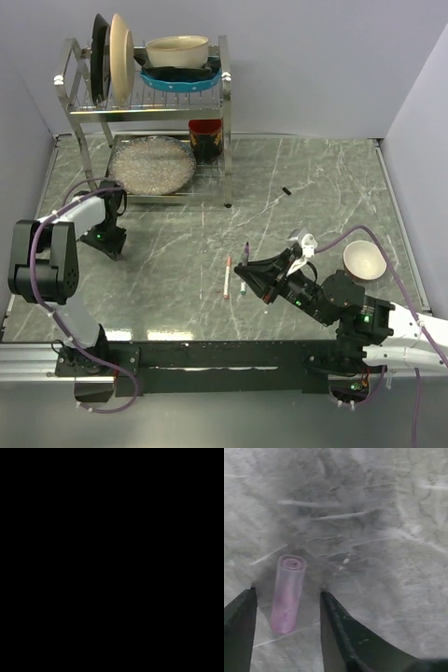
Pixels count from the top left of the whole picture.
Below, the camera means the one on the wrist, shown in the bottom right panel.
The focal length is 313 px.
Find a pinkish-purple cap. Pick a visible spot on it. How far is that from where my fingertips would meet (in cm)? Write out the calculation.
Where the fingertips would meet: at (288, 598), depth ~ 14.9 cm
Pinkish-purple cap: at (288, 593), depth ~ 14.5 cm
Forward = object depth - fingertip depth = 14.5 - 14.9 = -0.4 cm
Right of the fingertips ~ 0.0 cm
Down from the fingertips ~ -0.3 cm
Distance = sqrt(forward**2 + right**2 + down**2) = sqrt((-0.4)**2 + 0.0**2 + (-0.3)**2) = 0.5 cm
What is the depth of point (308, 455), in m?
0.116
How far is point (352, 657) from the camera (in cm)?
7.4
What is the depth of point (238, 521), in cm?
13.3
